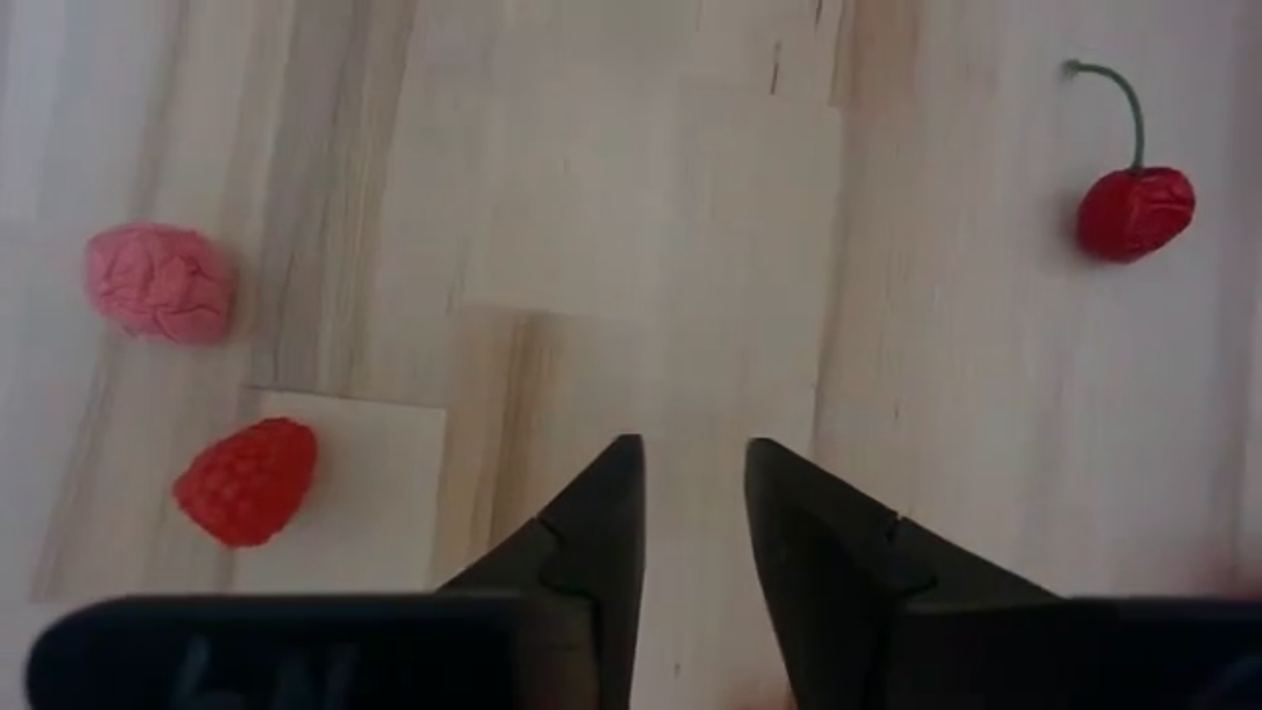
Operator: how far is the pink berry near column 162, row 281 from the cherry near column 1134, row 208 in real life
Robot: That's roughly 23.2 cm.
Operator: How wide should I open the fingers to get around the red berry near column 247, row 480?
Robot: 2.8 cm wide.
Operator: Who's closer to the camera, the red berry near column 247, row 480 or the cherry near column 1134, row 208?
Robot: That's the red berry.
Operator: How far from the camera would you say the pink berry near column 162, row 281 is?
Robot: Estimated at 12.6 cm.
